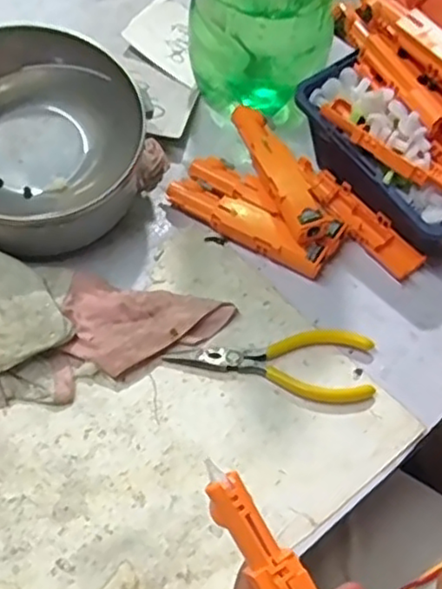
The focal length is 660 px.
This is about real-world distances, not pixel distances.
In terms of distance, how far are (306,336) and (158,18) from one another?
313mm

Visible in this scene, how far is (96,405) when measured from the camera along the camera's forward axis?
15.64 inches

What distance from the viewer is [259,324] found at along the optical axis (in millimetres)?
430

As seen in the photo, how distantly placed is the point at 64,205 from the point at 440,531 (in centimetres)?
34.9

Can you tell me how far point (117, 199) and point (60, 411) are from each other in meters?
0.157

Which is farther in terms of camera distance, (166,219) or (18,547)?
(166,219)

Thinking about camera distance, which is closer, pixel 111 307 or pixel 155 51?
pixel 111 307

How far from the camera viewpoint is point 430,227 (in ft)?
1.374

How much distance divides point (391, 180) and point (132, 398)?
0.214 meters

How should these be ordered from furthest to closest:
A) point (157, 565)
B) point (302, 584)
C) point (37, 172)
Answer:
point (37, 172), point (157, 565), point (302, 584)

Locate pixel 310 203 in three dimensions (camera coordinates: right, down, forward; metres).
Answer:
(0.058, -0.058, 0.443)

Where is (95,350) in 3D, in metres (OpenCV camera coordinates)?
(-0.077, 0.035, 0.405)

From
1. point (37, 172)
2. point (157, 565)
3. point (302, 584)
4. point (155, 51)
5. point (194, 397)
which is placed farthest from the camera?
point (155, 51)

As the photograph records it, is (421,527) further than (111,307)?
Yes

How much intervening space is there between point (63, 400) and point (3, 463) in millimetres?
51

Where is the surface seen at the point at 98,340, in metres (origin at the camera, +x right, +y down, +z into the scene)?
(-0.076, 0.029, 0.409)

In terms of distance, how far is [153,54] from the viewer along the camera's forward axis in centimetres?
55.9

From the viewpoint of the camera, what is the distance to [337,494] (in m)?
0.366

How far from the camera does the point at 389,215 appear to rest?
0.459m

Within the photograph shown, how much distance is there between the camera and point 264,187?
45.7cm

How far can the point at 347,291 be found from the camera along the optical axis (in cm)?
44.4

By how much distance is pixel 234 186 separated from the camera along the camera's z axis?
471 millimetres

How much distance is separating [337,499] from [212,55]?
321mm
